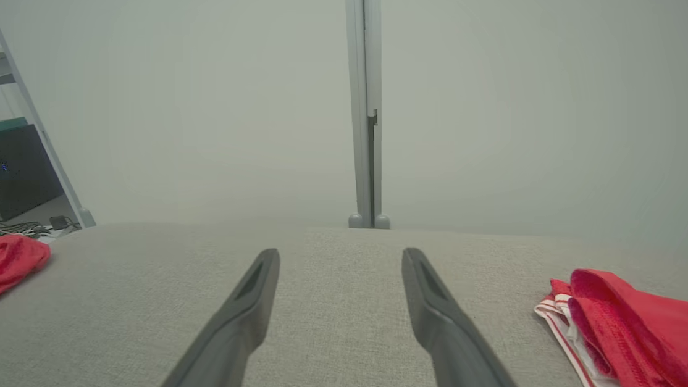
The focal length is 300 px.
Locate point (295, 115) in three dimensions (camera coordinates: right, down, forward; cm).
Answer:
(-12.0, -18.6, 76.3)

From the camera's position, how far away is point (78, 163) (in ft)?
3.155

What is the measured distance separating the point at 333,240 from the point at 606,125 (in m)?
0.603

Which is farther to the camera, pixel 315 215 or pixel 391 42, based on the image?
pixel 315 215

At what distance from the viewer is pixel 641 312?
0.214 metres

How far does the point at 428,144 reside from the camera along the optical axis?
28.34 inches

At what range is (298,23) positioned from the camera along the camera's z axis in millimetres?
686

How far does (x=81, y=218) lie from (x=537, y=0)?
142.4cm

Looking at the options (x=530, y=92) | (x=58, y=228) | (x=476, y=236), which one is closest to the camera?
(x=476, y=236)

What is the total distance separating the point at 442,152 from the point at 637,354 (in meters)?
0.559

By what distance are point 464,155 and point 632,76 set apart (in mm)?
322

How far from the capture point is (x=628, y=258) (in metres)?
0.377

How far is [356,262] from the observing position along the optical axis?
383 millimetres

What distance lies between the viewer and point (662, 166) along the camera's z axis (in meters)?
0.624

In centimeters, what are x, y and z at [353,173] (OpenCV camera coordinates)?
(2.2, -4.8, 79.0)

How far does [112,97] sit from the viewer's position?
33.14 inches

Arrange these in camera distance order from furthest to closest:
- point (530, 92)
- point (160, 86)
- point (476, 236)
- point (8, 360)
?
1. point (160, 86)
2. point (530, 92)
3. point (476, 236)
4. point (8, 360)

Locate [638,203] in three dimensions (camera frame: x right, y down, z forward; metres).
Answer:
(0.642, 0.022, 0.661)

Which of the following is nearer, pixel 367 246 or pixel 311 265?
pixel 311 265

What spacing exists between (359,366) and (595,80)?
27.16 inches

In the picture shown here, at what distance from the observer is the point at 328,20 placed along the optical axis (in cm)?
67.3

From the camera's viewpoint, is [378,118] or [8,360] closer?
[8,360]

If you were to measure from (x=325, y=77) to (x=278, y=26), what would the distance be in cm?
14.3
